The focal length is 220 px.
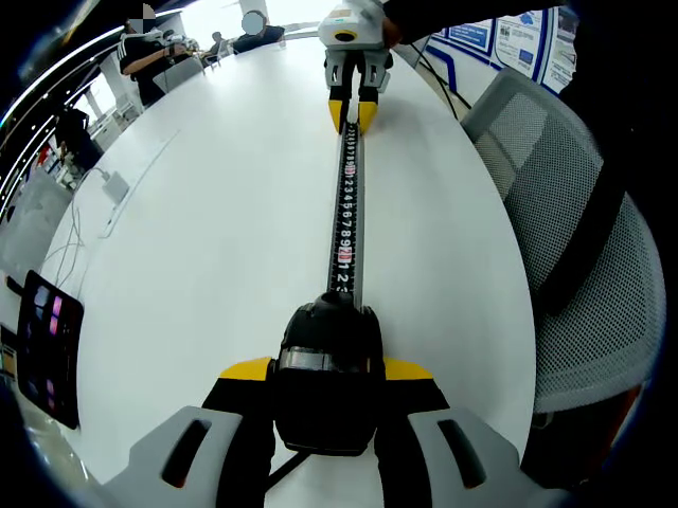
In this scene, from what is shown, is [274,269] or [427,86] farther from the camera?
[427,86]

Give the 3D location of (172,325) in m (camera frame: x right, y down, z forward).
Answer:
(-0.156, 0.066, 0.170)

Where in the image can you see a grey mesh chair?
(561, 211)

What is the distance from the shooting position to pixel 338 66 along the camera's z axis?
22.0 centimetres

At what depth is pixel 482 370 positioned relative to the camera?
14.2 centimetres

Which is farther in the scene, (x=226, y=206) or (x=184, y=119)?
(x=184, y=119)

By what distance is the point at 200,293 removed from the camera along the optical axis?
0.185 meters

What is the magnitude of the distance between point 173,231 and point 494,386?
379 mm

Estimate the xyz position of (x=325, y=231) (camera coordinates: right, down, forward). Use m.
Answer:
(-0.006, -0.025, 0.208)

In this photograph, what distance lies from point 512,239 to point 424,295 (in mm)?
142

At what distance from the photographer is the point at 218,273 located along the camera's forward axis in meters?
0.194

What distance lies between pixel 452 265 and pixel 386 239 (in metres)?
0.069

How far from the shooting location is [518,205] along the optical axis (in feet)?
0.785

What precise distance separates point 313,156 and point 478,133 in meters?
0.285

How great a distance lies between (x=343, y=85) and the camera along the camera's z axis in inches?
9.21

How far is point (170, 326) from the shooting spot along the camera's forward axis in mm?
169

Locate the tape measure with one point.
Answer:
[327, 366]

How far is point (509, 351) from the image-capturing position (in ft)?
0.478

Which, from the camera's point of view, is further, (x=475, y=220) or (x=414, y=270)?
(x=475, y=220)
